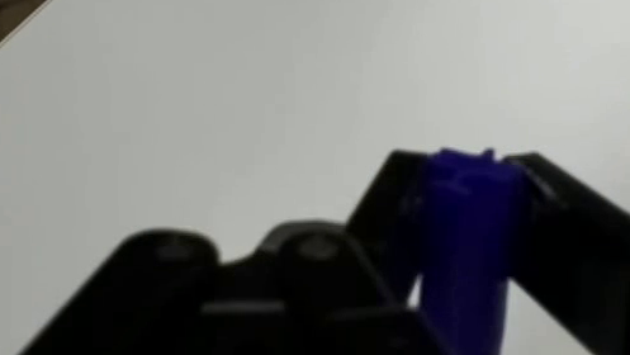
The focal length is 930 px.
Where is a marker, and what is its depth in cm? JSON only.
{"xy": [473, 187], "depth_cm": 15.8}
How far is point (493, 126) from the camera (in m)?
0.343
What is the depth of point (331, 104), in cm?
34.5
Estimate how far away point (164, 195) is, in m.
0.323
